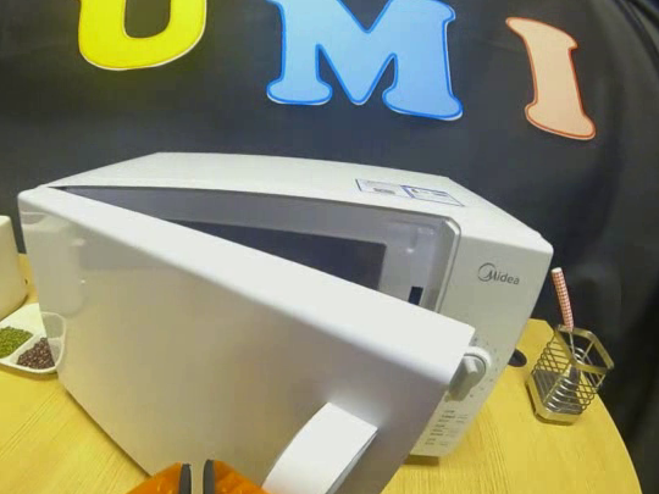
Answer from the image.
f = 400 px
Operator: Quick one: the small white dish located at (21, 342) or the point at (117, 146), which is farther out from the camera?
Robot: the point at (117, 146)
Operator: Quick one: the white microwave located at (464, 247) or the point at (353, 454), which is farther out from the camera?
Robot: the white microwave located at (464, 247)
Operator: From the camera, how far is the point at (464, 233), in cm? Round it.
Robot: 25 centimetres
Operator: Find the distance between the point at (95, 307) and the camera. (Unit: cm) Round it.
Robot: 21 centimetres
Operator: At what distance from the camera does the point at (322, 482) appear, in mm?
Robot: 106 millimetres
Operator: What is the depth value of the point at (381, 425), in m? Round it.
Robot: 0.12 metres
